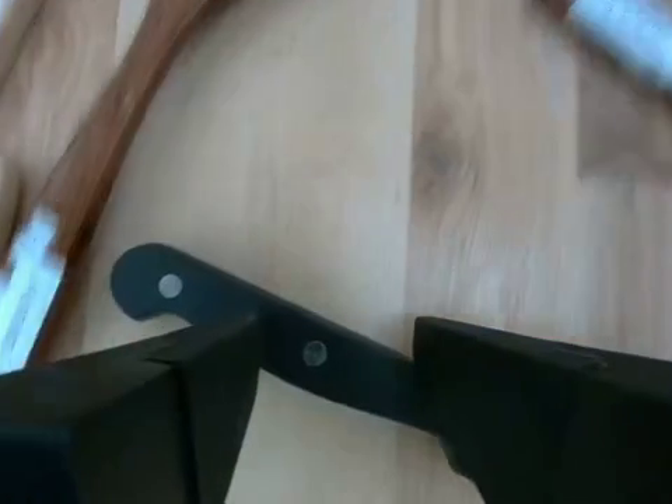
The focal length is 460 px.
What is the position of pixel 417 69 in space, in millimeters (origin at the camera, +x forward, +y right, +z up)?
(122, 21, 48)

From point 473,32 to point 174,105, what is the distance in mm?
82

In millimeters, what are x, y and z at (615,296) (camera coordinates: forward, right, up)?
(117, 68, -11)

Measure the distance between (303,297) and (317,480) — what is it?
0.151 feet

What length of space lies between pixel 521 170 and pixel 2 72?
146mm

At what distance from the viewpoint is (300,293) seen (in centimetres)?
11.7

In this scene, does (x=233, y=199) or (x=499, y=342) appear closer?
(x=499, y=342)

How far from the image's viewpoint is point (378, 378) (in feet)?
0.344

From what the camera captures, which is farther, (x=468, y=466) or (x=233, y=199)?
(x=233, y=199)

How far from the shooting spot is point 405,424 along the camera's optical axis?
0.374 ft

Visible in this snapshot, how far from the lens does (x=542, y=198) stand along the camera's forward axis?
11.9 cm

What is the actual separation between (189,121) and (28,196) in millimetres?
50

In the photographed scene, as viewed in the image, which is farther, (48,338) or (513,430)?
(48,338)

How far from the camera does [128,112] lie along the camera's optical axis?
0.380 ft

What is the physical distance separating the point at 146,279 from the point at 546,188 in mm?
102

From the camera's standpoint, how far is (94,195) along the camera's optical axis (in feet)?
0.375

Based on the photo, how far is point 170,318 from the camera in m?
0.116

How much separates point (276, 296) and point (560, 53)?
0.096 meters

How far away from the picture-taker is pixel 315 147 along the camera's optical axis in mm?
120

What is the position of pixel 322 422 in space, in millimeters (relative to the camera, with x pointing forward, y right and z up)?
(115, -4, -43)

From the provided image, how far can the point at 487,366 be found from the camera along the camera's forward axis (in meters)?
0.081
